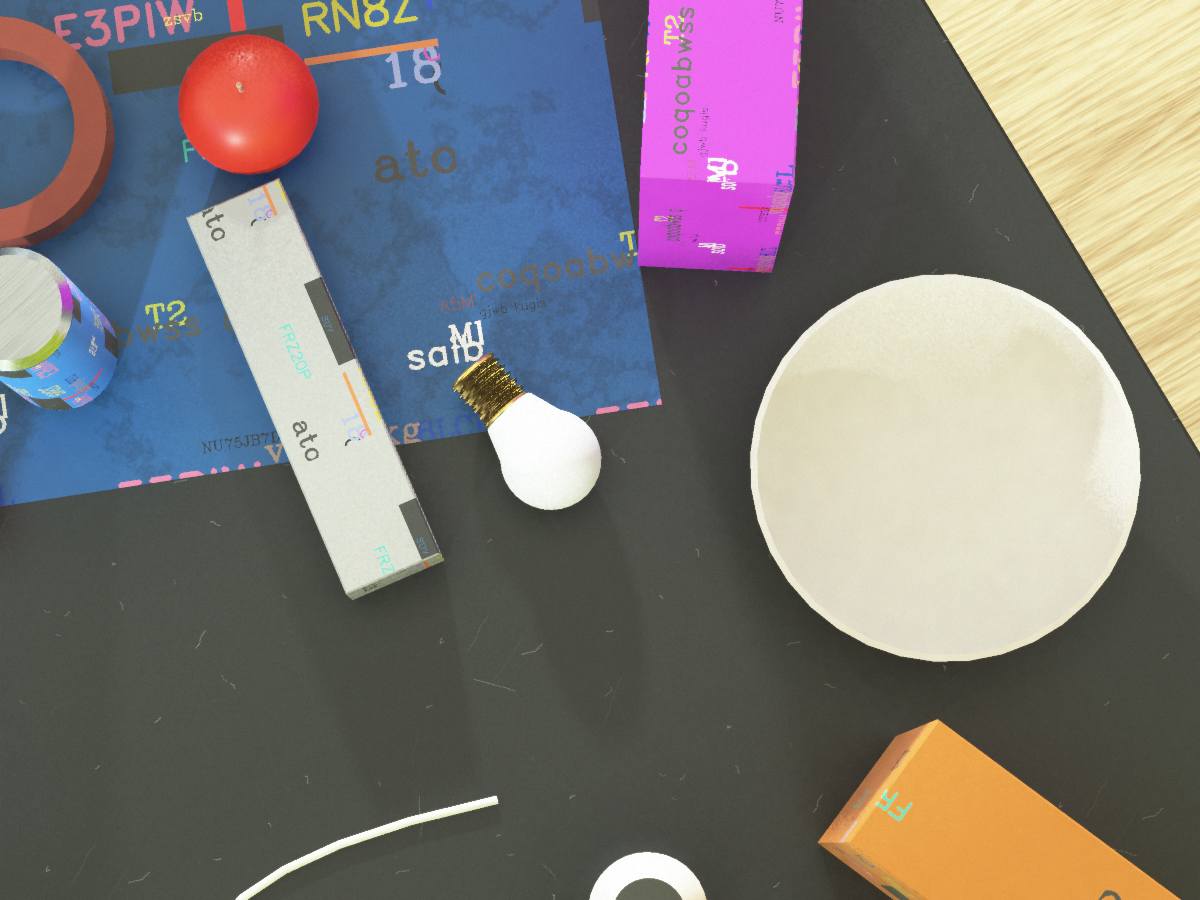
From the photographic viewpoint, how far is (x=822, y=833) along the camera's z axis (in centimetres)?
149.2

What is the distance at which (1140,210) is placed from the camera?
97.36 inches

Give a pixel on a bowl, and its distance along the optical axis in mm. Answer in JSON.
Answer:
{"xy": [945, 468], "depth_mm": 1508}

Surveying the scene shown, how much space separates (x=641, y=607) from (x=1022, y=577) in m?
0.17

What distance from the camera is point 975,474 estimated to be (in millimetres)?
1507

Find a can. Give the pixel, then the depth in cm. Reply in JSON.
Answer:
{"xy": [51, 334], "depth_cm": 138.6}

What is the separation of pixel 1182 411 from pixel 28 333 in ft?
4.14

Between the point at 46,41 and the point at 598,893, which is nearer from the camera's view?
the point at 598,893

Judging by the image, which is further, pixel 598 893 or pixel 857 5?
pixel 857 5

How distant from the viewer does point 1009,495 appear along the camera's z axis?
4.941 feet

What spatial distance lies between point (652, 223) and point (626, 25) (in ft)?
0.51

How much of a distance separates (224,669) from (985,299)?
15.10 inches

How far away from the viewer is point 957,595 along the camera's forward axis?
4.898ft

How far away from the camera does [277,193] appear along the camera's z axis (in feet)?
4.89

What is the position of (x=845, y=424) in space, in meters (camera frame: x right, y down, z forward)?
(0.112, -0.012, 1.508)

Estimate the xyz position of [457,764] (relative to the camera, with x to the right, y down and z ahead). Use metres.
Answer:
(-0.065, 0.143, 1.497)

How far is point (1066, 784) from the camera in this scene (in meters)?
1.49

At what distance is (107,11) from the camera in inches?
60.62
